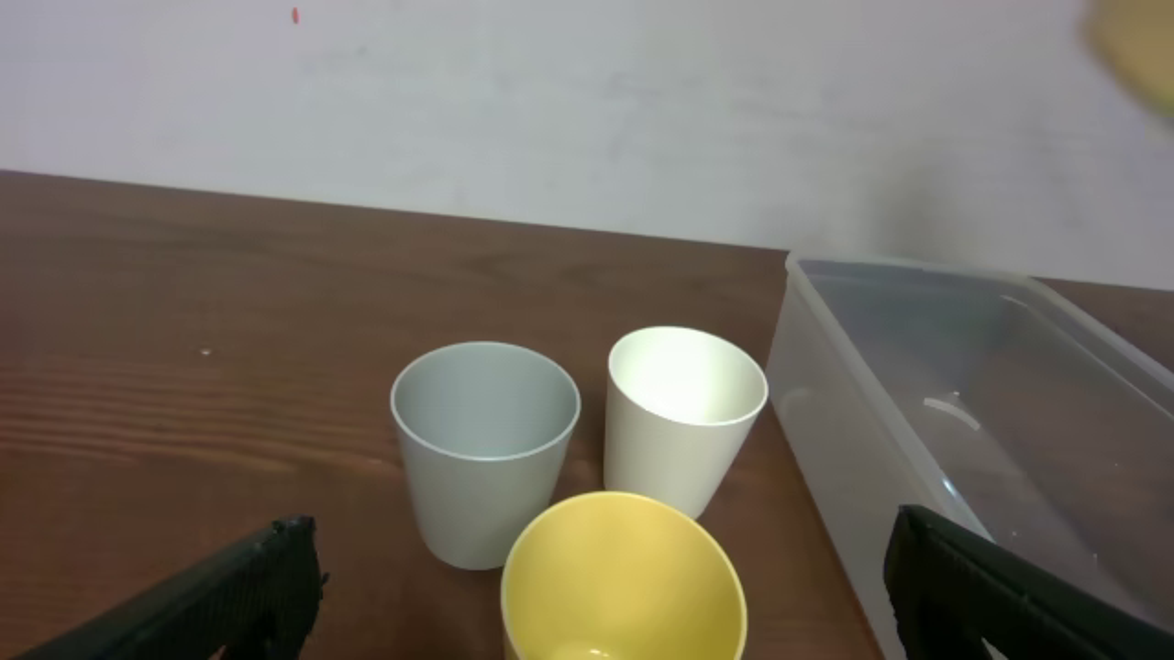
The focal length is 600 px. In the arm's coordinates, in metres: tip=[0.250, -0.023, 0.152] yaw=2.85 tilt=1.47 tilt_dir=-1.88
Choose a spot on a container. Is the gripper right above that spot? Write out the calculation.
Container: at (967, 402)
Going straight down, the gripper lands: below the image
Offset right in the image ≈ 0.296 m
Offset up in the image ≈ 0.273 m
Image right, in the arm's axes = (cos(yaw), sin(yaw)) = (cos(2.85), sin(2.85)) = (-0.958, 0.287)
Image up, in the arm's axes = (-sin(yaw), cos(yaw)) = (-0.287, -0.958)
Move = offset right × image right + offset up × image up = 0.296 × (-0.958, 0.287) + 0.273 × (-0.287, -0.958) = (-0.362, -0.177) m
Goal = tip + move = (0.250, -0.023) + (-0.362, -0.177) = (-0.112, -0.200) m
Distance to move = √((-0.362)² + (-0.177)²) = 0.403 m
Lined up (within 0.02 m)? 0.403 ≥ 0.02, so no
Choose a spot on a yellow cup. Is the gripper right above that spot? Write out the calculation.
Yellow cup: at (620, 589)
Going straight down, the gripper lands: below the image
Offset right in the image ≈ 0.031 m
Offset up in the image ≈ 0.078 m
Image right, in the arm's axes = (cos(yaw), sin(yaw)) = (cos(2.85), sin(2.85)) = (-0.958, 0.287)
Image up, in the arm's axes = (-sin(yaw), cos(yaw)) = (-0.287, -0.958)
Move = offset right × image right + offset up × image up = 0.031 × (-0.958, 0.287) + 0.078 × (-0.287, -0.958) = (-0.052, -0.066) m
Goal = tip + move = (0.250, -0.023) + (-0.052, -0.066) = (0.198, -0.089) m
Distance to move = √((-0.052)² + (-0.066)²) = 0.084 m
Lined up (within 0.02 m)? 0.084 ≥ 0.02, so no
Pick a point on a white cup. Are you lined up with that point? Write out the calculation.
White cup: at (686, 382)
Going straight down, the gripper lands: below the image
Offset right in the image ≈ 0.069 m
Offset up in the image ≈ 0.196 m
Image right, in the arm's axes = (cos(yaw), sin(yaw)) = (cos(2.85), sin(2.85)) = (-0.958, 0.287)
Image up, in the arm's axes = (-sin(yaw), cos(yaw)) = (-0.287, -0.958)
Move = offset right × image right + offset up × image up = 0.069 × (-0.958, 0.287) + 0.196 × (-0.287, -0.958) = (-0.122, -0.168) m
Goal = tip + move = (0.250, -0.023) + (-0.122, -0.168) = (0.128, -0.191) m
Distance to move = √((-0.122)² + (-0.168)²) = 0.208 m
Lined up (within 0.02 m)? 0.208 ≥ 0.02, so no
